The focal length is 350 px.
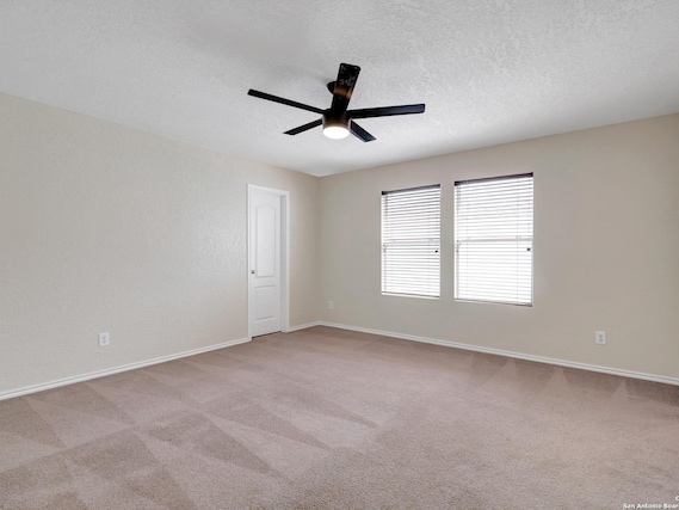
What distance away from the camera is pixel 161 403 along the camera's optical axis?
287 centimetres

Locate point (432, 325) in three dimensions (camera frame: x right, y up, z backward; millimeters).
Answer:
(1257, -950, -4742)

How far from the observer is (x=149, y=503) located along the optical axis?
171 cm

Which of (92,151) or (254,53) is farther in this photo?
(92,151)

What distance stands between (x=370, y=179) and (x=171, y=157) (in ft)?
9.00

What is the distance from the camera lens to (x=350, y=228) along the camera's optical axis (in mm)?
5631

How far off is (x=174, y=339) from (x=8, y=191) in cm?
207

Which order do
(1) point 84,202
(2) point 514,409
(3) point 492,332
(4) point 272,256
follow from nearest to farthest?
(2) point 514,409 < (1) point 84,202 < (3) point 492,332 < (4) point 272,256

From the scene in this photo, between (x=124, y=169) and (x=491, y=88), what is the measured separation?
357cm

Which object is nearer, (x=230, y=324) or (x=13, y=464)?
(x=13, y=464)

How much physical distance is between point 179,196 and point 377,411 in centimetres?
321

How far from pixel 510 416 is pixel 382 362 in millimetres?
1550

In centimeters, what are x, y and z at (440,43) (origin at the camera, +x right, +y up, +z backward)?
(63, 131, -219)

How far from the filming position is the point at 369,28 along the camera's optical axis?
204 centimetres

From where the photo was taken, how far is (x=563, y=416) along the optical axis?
103 inches

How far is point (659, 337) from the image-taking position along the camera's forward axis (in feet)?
10.8

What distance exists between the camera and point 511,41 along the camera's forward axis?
217 cm

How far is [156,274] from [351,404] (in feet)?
8.48

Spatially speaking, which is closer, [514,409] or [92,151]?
[514,409]

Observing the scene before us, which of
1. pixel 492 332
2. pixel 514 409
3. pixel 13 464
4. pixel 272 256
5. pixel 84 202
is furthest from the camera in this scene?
pixel 272 256

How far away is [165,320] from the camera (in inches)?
158

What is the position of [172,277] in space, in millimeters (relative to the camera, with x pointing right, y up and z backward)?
(-1917, -262, -4083)

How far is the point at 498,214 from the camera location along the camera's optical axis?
4254 millimetres
